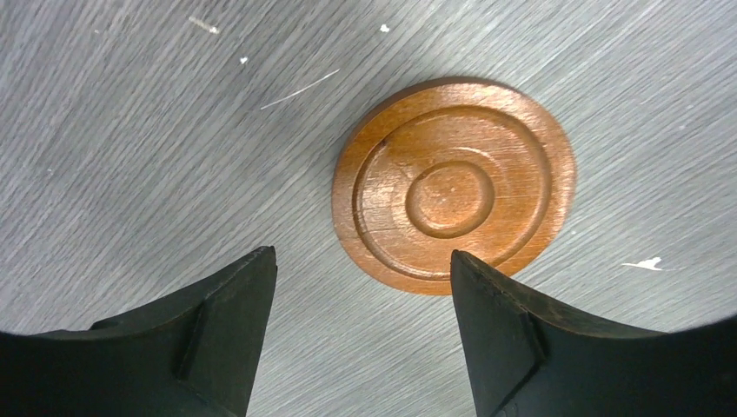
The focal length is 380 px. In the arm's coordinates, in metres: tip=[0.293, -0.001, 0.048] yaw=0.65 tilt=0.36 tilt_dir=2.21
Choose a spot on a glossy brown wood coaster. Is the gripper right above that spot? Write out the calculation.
Glossy brown wood coaster: pixel (454, 184)
Going straight down, the gripper lands at: (362, 218)
Gap right in the image ~ 0.041 m
Gap up in the image ~ 0.016 m
Image right, in the arm's axes = (cos(yaw), sin(yaw)) = (cos(0.65), sin(0.65)) = (0.796, 0.605)
Image up, in the arm's axes = (-sin(yaw), cos(yaw)) = (-0.605, 0.796)
Move = gap right * image right + gap up * image up = 0.041 * (0.796, 0.605) + 0.016 * (-0.605, 0.796) = (0.023, 0.038) m
New position = tip + move = (0.293, -0.001) + (0.023, 0.038) = (0.316, 0.037) m
Distance to move = sqrt(0.023**2 + 0.038**2) = 0.044 m
Lined up (within 0.02 m)? 0.044 >= 0.02, so no
